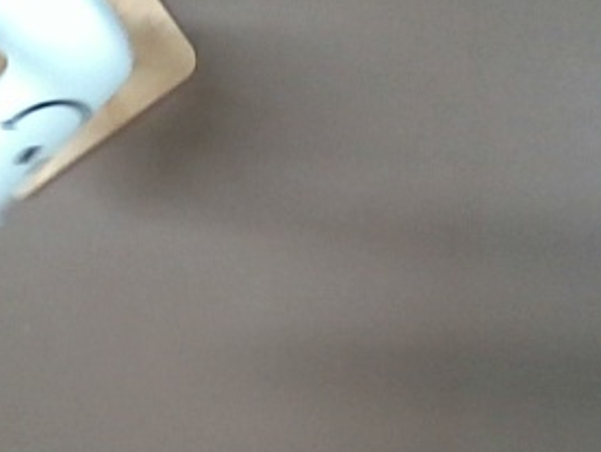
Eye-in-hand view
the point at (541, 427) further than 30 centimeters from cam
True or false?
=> true
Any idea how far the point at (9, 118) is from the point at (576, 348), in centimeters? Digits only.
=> 45.1
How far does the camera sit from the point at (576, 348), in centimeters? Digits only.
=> 59.9
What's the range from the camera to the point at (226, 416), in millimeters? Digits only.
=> 590
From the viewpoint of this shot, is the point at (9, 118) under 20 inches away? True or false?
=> true
